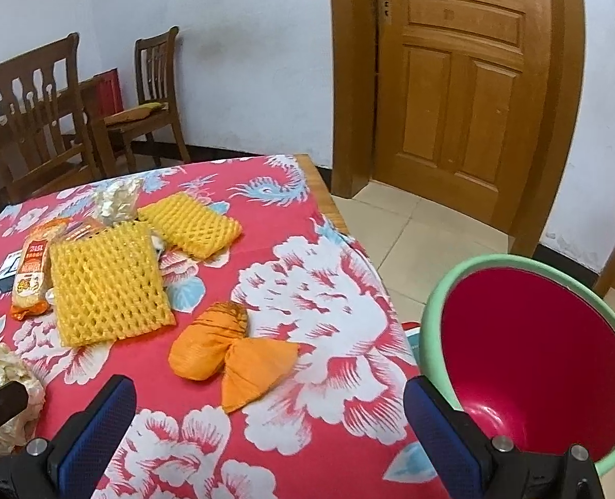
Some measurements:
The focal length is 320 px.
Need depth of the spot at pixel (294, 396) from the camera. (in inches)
6.4in from the camera.
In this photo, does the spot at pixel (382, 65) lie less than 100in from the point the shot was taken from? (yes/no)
Yes.
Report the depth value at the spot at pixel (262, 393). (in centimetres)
Maybe 16.2cm.
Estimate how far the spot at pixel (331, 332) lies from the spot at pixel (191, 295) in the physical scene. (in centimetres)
About 10.7cm, straight-line.
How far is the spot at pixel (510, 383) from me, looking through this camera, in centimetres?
I'd estimate 35.2cm.
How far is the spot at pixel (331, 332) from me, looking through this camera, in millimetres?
I'd say 200mm.
